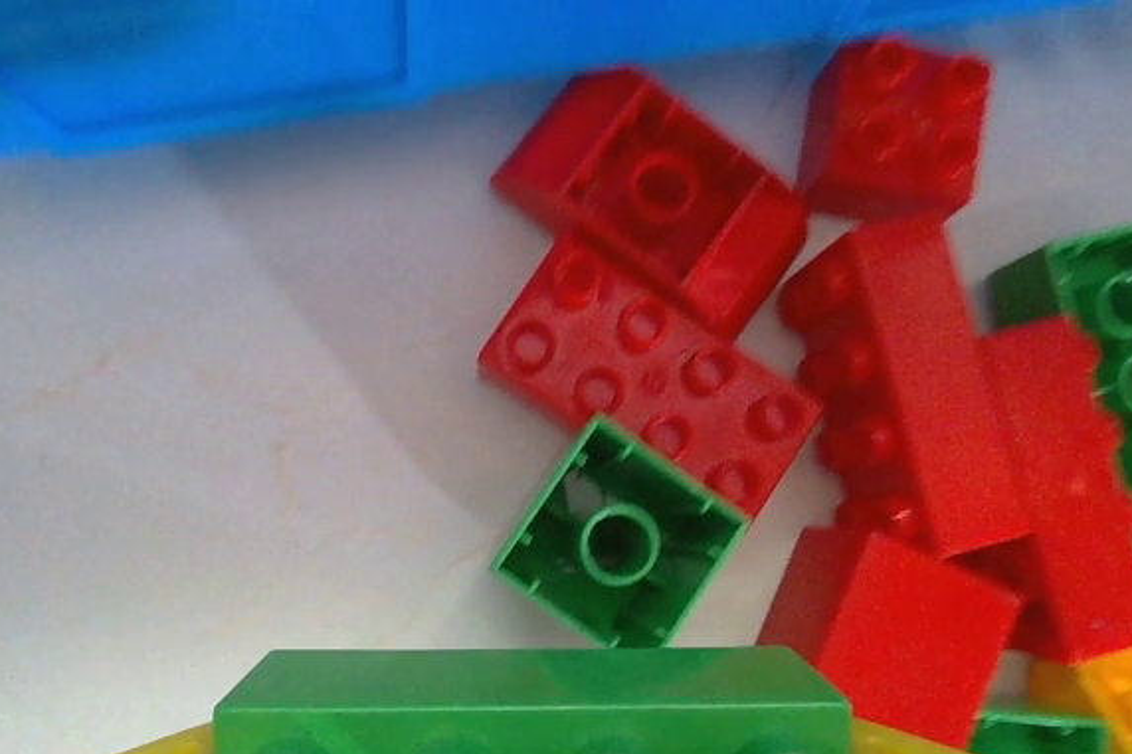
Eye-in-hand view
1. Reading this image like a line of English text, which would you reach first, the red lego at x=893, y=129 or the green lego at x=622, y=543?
the green lego
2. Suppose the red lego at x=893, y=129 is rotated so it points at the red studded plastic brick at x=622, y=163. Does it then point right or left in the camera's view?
left
